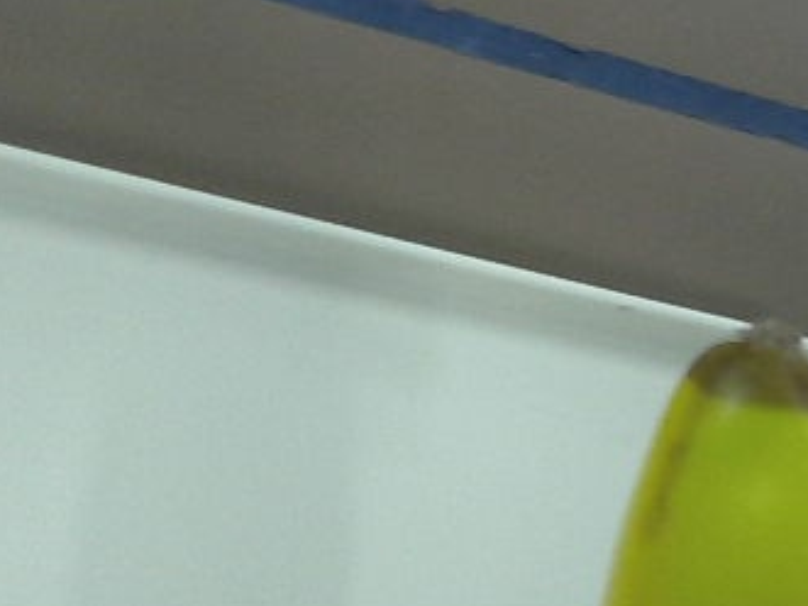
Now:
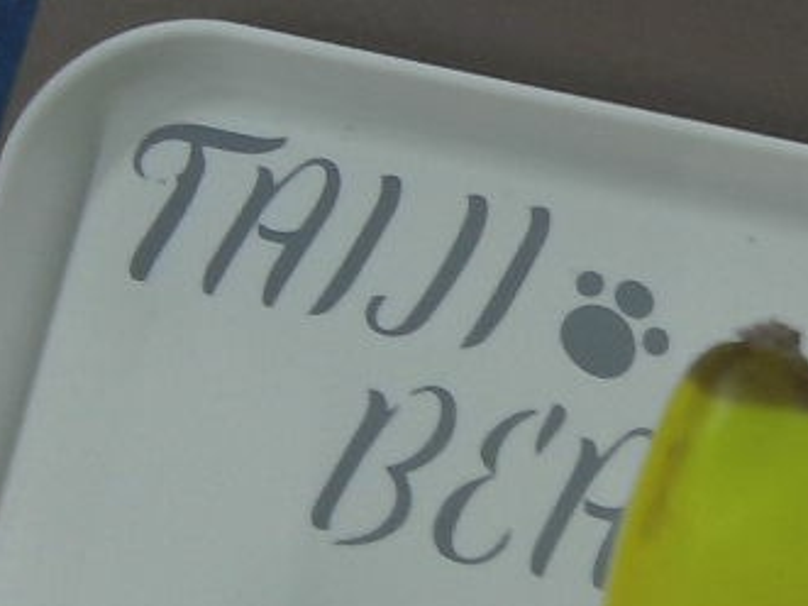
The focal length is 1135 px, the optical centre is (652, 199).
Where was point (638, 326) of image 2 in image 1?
out of view
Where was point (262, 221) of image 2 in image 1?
out of view
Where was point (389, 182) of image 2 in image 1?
out of view
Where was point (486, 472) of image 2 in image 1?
out of view
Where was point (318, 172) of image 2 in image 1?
out of view
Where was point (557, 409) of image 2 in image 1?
out of view
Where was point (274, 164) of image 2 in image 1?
out of view
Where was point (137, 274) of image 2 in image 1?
out of view
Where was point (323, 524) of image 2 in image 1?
out of view
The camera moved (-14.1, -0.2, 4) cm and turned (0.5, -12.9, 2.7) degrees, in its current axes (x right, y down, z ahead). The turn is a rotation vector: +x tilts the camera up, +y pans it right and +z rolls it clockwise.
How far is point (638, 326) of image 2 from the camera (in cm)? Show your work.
In image 1: out of view, so can't triangulate
Estimated depth ≈ 20.8 cm
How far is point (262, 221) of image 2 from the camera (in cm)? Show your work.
In image 1: out of view, so can't triangulate
Estimated depth ≈ 21.0 cm
